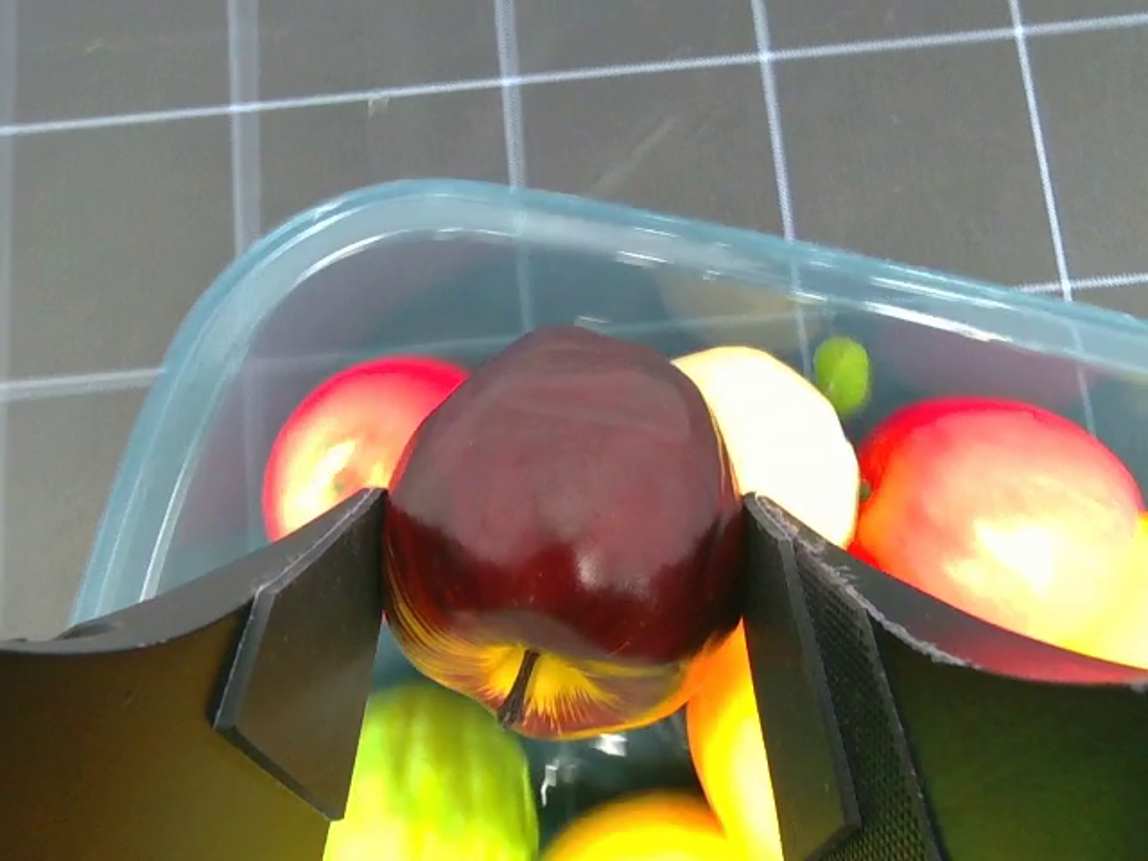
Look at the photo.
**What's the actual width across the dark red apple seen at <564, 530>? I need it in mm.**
66 millimeters.

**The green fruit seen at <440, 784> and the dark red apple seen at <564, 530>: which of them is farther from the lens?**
The green fruit.

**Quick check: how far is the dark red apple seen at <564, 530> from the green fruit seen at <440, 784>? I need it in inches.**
5 inches.

